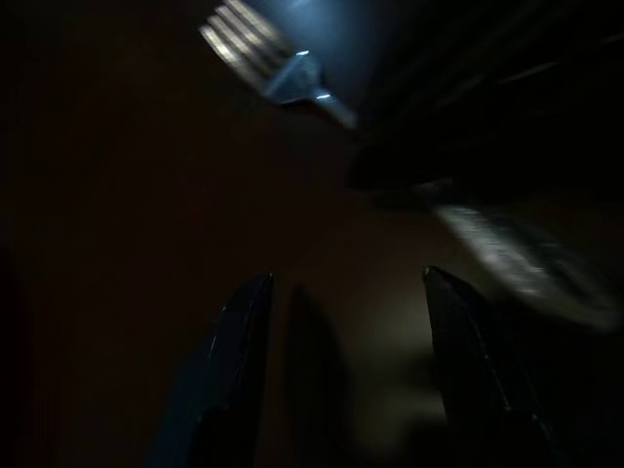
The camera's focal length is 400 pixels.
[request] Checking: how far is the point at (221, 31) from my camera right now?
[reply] 0.158 m
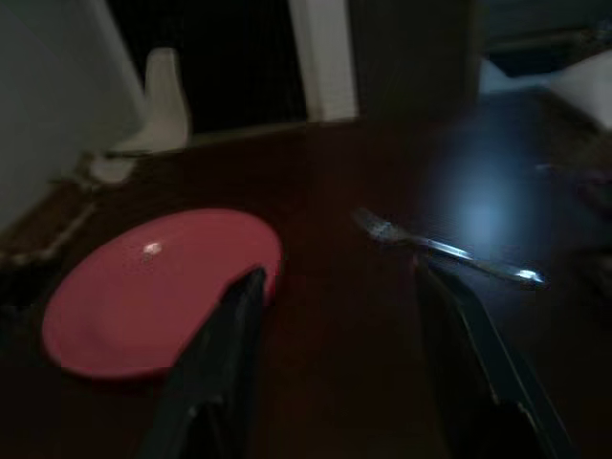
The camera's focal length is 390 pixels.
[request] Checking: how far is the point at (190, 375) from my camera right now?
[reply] 0.068 m
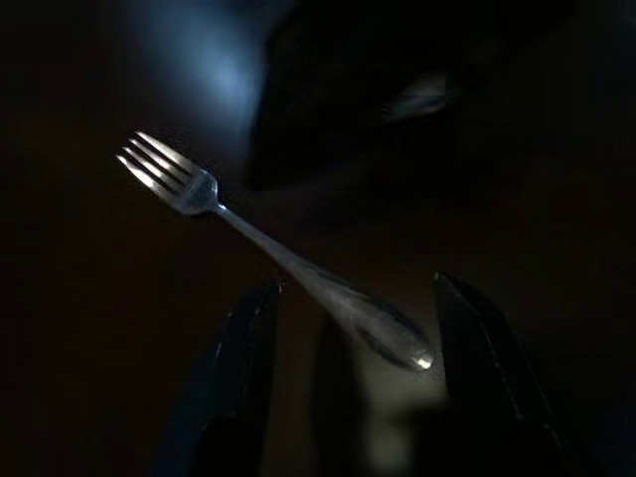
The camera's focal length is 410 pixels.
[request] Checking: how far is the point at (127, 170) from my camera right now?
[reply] 0.186 m
